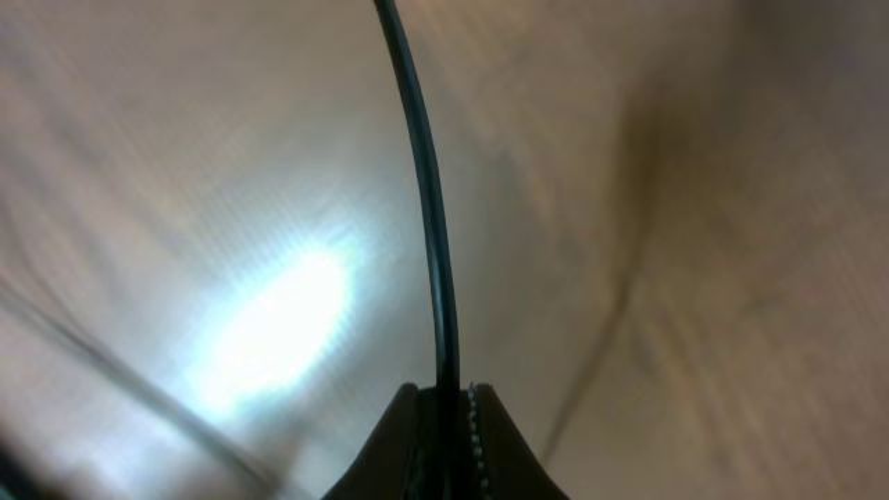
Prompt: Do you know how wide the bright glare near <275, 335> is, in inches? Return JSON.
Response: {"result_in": 2.1}

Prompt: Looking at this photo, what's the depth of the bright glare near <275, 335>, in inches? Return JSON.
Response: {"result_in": 11.0}

